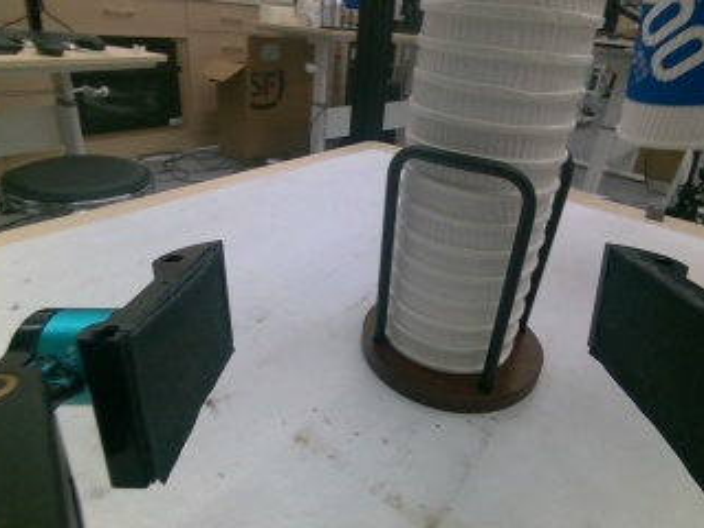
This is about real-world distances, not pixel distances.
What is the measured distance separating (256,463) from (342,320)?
11.9 centimetres

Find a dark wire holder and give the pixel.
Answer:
(456, 364)

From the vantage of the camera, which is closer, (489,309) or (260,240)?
(489,309)

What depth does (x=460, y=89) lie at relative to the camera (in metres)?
0.194

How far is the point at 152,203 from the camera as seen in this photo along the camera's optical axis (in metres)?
0.462

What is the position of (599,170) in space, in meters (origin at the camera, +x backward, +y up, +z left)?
(-2.573, 0.515, -1.363)

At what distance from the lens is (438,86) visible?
20.2cm

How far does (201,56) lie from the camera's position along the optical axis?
2.703 m

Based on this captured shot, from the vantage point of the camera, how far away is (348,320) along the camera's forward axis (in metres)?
0.311

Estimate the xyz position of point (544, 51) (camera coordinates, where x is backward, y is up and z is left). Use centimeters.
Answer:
(-18.2, 8.2, -7.5)

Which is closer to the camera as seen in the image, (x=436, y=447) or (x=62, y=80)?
(x=436, y=447)

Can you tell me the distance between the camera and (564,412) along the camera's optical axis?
0.249 metres

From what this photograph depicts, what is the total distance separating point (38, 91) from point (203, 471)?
223.3 centimetres

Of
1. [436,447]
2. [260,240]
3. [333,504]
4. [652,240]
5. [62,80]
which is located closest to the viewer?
[333,504]

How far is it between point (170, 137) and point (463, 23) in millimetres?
2823

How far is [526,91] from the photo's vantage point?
187mm

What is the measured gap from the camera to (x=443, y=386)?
24.5 centimetres

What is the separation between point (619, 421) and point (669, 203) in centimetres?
176.8
